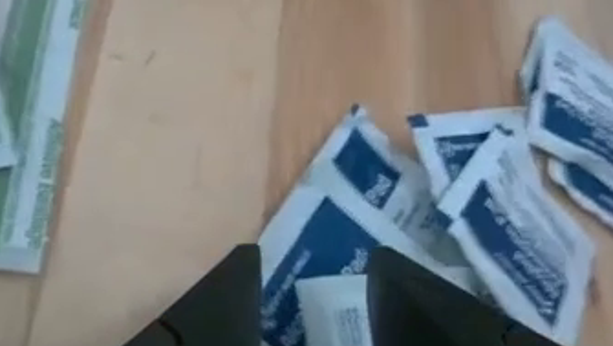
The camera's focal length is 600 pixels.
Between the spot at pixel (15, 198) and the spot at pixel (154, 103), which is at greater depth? spot at pixel (154, 103)
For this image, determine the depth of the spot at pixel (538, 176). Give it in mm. 184
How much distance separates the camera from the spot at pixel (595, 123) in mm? 204
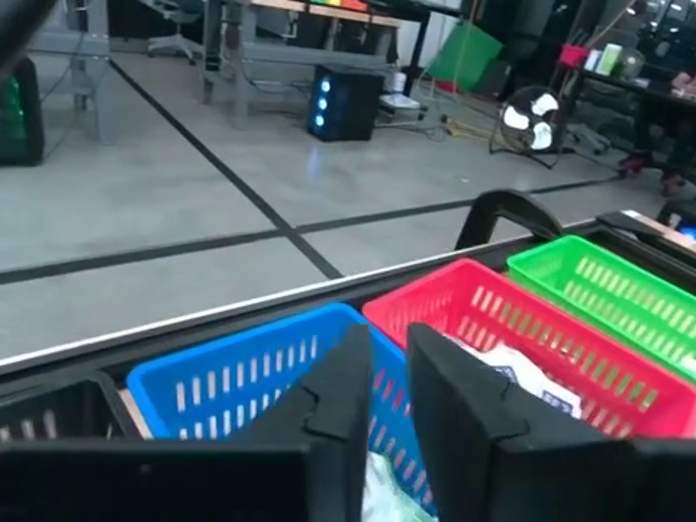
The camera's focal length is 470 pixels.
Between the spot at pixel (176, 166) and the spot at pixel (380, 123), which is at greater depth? spot at pixel (380, 123)
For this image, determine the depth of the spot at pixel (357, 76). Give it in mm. 3388
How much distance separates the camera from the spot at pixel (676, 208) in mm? 2107
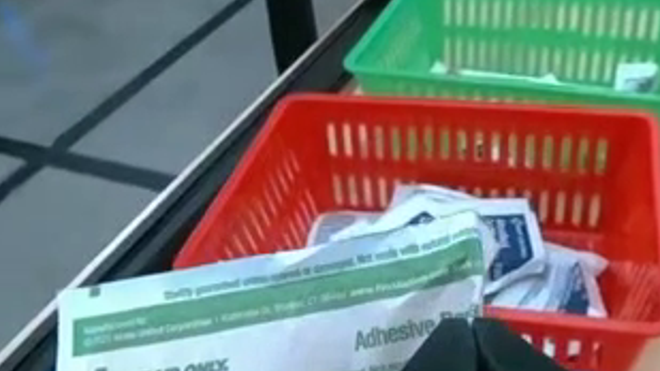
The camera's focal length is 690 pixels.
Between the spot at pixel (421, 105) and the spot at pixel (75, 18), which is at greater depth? spot at pixel (75, 18)
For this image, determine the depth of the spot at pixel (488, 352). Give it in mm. 88
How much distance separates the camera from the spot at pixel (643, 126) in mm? 252
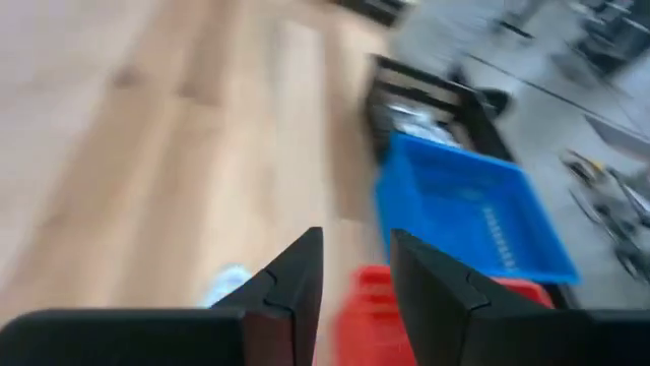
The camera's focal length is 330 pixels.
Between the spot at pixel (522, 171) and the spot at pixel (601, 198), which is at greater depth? spot at pixel (601, 198)
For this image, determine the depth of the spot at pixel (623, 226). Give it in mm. 2514
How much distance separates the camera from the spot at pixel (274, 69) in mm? 341
